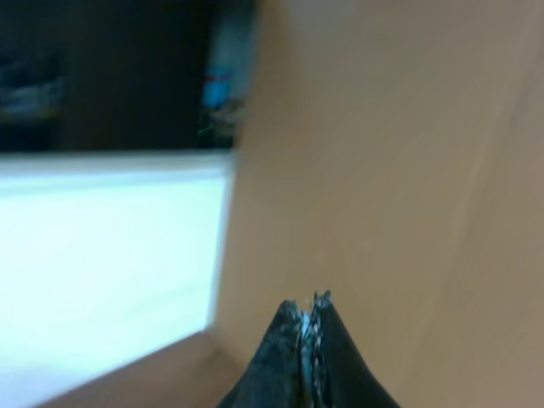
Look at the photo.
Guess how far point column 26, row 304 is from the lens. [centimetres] 54 cm
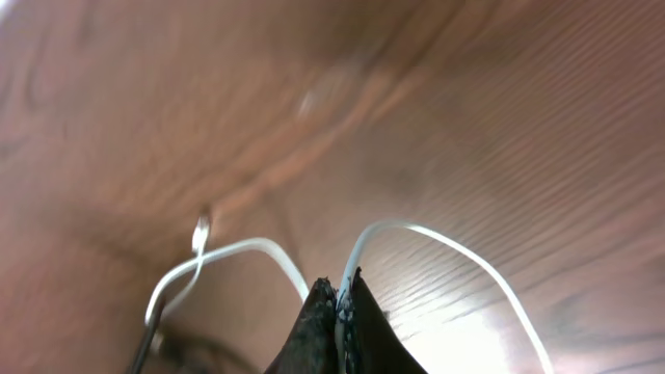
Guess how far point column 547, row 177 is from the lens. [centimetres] 23 cm
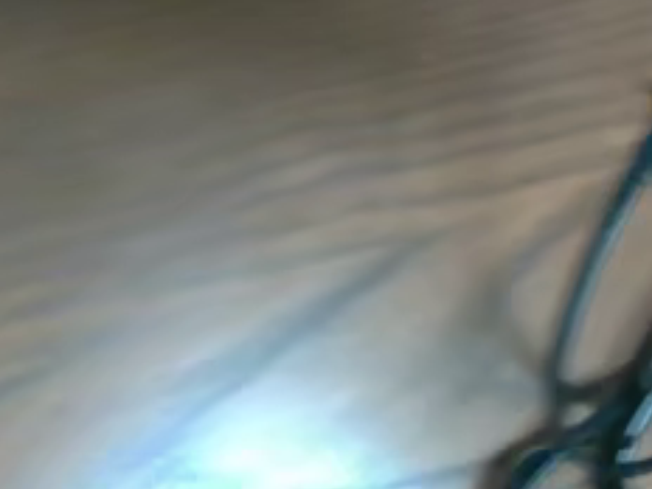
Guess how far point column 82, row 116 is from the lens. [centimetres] 26 cm
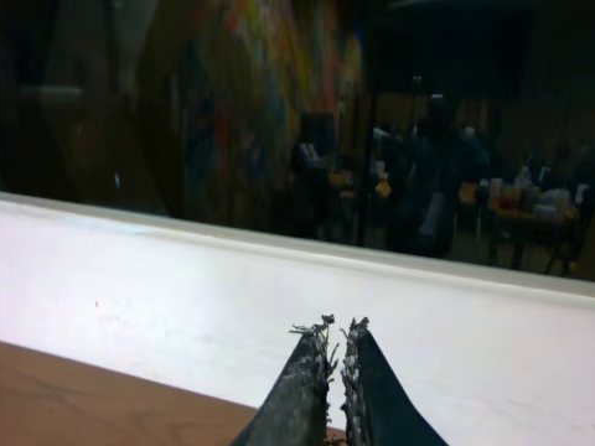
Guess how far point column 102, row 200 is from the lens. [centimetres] 92 cm
